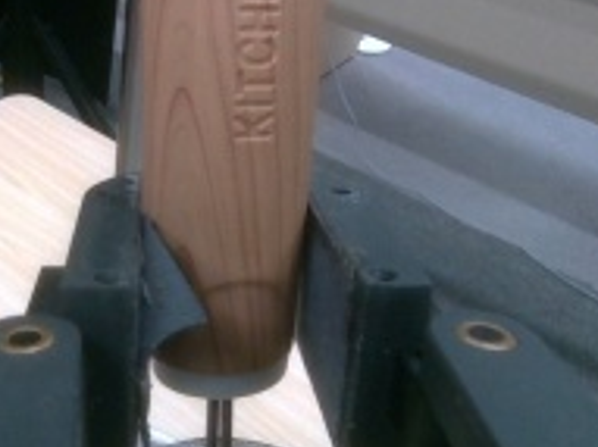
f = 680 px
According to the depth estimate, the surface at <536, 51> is 1.7 m from the camera.
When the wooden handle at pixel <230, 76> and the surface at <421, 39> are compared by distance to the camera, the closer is the wooden handle at pixel <230, 76>.
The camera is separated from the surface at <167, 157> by 0.1 m.
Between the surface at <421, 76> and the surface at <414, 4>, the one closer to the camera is the surface at <414, 4>.
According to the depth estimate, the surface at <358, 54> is 2.6 m from the camera.
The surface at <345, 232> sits 0.1 m from the camera.
